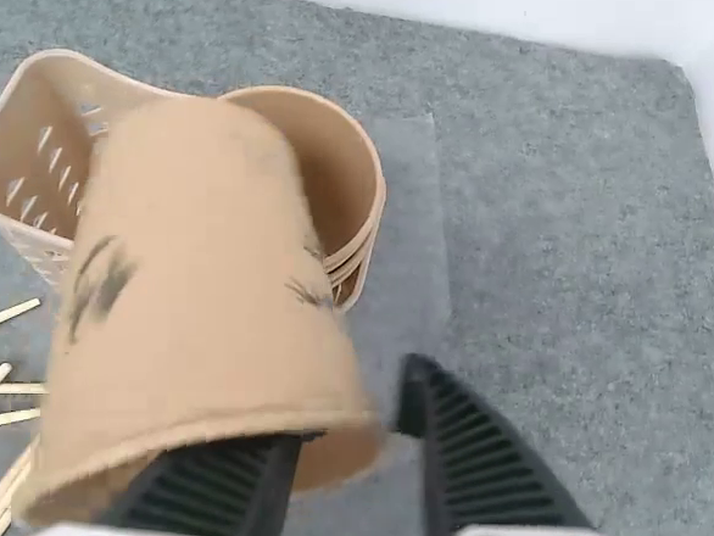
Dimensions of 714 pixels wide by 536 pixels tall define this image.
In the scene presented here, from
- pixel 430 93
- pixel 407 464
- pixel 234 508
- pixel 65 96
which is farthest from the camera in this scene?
pixel 430 93

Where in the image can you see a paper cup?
(190, 299)

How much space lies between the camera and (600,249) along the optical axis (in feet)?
1.48

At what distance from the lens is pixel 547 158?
470mm

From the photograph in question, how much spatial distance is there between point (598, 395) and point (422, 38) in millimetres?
329

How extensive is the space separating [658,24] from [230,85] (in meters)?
0.37

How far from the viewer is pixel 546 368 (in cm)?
40.4

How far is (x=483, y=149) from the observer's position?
45.9 cm

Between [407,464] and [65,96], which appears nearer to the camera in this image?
[65,96]

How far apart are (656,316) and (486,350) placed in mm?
156

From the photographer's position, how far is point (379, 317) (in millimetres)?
387

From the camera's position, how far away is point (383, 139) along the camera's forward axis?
439mm

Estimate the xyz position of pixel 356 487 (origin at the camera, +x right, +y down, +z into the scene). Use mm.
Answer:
(0, 138, 345)

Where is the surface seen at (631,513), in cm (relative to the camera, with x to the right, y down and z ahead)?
(19.4, 17.4, 38.2)

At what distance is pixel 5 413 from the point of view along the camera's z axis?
31.2 centimetres

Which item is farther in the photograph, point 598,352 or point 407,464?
point 598,352

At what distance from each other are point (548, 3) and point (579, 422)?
1.110 ft

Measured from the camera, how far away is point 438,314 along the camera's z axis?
0.40 meters
